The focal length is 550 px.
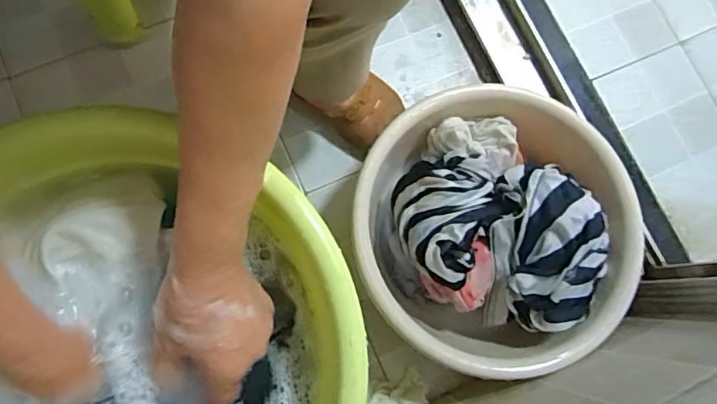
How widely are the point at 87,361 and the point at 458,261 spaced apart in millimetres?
365

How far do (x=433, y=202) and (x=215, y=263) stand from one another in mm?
304

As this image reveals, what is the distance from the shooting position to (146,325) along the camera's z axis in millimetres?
420

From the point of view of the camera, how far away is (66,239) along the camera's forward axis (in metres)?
0.403

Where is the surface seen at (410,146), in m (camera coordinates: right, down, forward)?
(0.065, -0.071, 0.693)

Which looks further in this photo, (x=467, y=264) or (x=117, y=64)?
(x=117, y=64)

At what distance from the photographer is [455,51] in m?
0.767

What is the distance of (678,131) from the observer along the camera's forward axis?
75.9cm

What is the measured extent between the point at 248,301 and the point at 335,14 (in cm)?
21.1

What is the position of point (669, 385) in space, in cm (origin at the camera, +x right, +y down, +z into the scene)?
(24.7, 14.6, 45.8)

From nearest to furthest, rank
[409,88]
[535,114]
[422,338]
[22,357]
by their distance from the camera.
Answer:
[22,357] < [422,338] < [535,114] < [409,88]

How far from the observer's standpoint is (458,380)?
657 mm

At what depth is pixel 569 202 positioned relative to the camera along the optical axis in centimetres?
59.4

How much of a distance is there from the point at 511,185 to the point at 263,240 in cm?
31.8

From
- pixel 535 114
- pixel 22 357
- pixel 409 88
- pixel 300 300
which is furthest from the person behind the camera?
pixel 409 88

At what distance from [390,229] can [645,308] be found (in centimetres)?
29.7

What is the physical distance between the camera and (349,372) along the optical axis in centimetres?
36.9

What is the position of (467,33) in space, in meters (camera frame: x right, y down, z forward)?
(0.152, -0.236, 0.762)

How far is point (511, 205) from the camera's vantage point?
0.619m

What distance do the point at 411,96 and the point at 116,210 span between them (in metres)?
0.456

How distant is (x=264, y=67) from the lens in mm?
284

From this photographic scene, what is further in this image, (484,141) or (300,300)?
(484,141)
